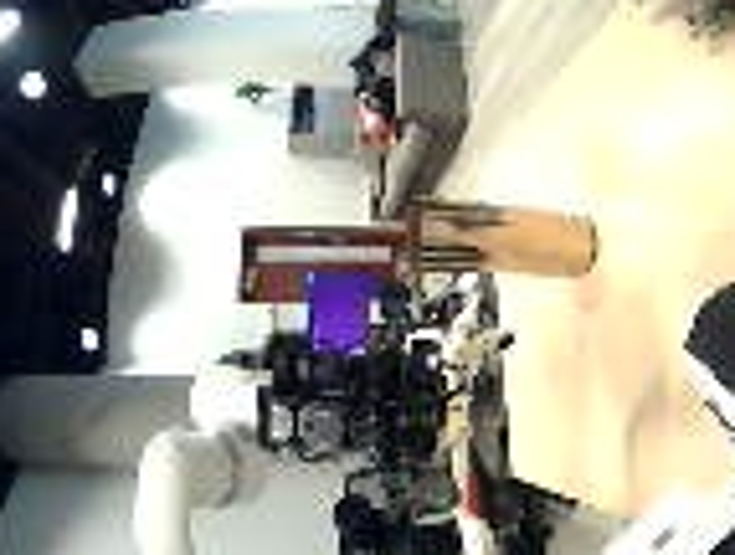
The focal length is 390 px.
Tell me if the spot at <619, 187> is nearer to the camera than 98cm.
Yes.

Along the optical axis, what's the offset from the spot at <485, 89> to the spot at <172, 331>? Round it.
148cm.

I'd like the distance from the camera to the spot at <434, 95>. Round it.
296cm.

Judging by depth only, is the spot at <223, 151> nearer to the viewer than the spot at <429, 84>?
No.

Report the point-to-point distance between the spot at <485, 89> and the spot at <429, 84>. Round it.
50cm.

